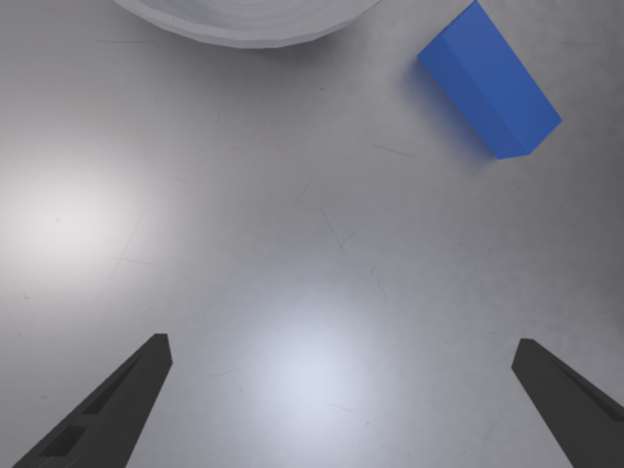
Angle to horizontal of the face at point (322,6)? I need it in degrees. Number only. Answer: 46
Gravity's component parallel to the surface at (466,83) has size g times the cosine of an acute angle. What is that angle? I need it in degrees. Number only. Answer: 0
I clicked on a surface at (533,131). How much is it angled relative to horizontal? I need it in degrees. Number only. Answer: 0
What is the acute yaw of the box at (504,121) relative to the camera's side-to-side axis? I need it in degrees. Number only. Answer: 46
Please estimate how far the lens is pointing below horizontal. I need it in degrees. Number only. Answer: 79
